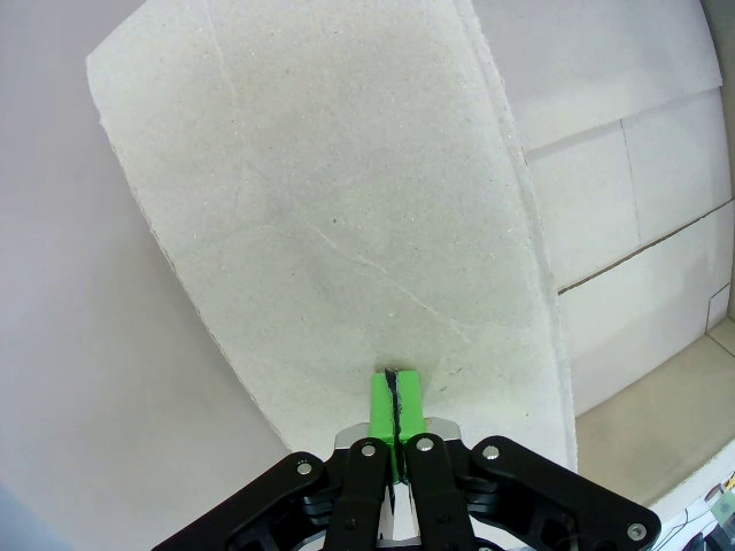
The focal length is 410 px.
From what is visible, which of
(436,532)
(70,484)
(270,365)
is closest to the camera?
(436,532)

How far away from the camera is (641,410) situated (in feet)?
0.92

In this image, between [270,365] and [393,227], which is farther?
[270,365]

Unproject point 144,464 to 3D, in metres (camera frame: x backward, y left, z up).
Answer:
(-0.259, 0.172, -0.127)

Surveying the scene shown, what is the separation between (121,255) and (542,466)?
0.726 ft

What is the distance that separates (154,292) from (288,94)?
0.15m

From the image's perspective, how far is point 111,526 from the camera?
0.933ft

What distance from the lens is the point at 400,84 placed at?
0.363 feet

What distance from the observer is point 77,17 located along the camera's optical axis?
0.14m

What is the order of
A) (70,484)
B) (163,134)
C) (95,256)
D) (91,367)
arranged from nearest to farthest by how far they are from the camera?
(163,134) < (95,256) < (91,367) < (70,484)

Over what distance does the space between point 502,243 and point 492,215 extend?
11mm

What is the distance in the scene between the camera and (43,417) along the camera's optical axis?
231 mm

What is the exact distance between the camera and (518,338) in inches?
5.73

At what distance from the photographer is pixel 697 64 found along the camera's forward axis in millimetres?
199

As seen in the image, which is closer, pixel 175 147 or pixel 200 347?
pixel 175 147

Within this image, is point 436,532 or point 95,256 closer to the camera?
point 436,532

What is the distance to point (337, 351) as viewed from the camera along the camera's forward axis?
0.15 metres

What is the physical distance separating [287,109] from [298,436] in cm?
12.9

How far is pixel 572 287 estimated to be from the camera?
0.25 meters

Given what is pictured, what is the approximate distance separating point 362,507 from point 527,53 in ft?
0.73

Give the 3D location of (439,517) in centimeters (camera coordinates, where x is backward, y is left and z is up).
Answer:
(-7.9, -1.4, -4.8)

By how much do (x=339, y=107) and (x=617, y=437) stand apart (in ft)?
1.00

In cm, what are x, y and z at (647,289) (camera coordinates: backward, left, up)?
(-26.5, -20.5, 0.3)
